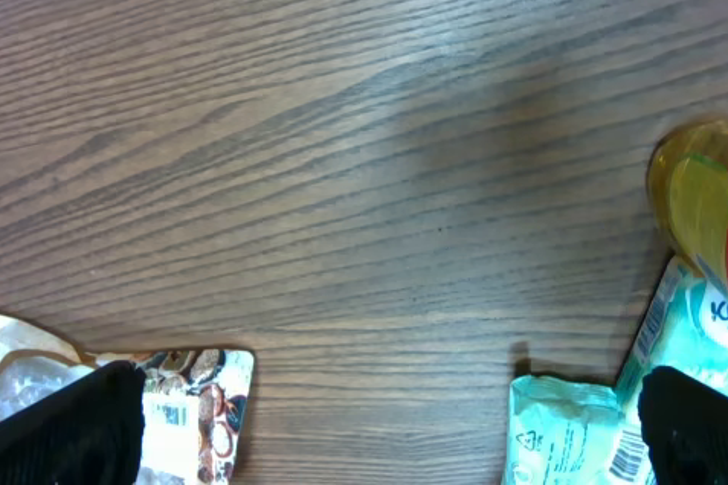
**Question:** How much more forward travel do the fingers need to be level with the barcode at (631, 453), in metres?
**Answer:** 0.086 metres

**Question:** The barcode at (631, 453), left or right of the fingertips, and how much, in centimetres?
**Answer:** 10.2 centimetres right

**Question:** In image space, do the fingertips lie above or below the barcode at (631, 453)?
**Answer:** above

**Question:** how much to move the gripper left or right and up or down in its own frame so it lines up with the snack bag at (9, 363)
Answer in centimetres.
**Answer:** 25.8 centimetres left, then 15.3 centimetres down

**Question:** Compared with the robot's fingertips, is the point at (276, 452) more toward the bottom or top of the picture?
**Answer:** bottom

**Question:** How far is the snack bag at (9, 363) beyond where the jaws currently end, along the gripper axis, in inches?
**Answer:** 6.9 inches

